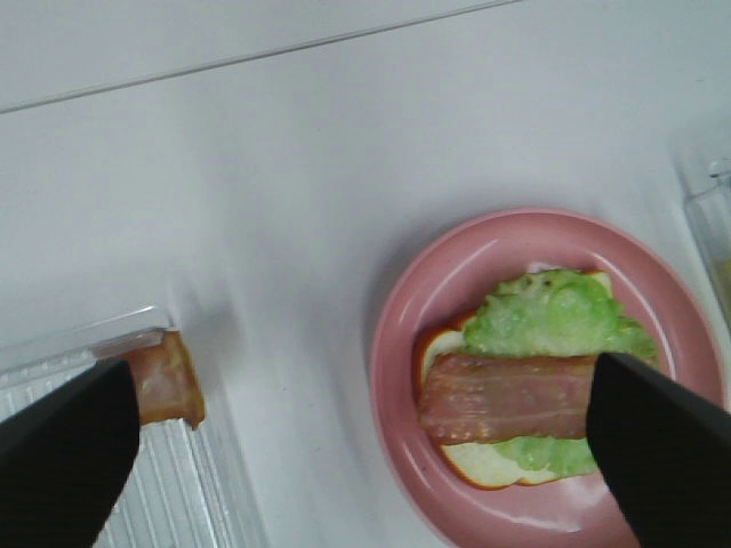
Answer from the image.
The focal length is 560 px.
Question: Measure the sideways offset of the plate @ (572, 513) from the jaws. (in cm)
Answer: right by 12.5

Question: To point directly at the plate, which way does the arm need to shift in the wrist camera view, upward or downward?
Answer: down

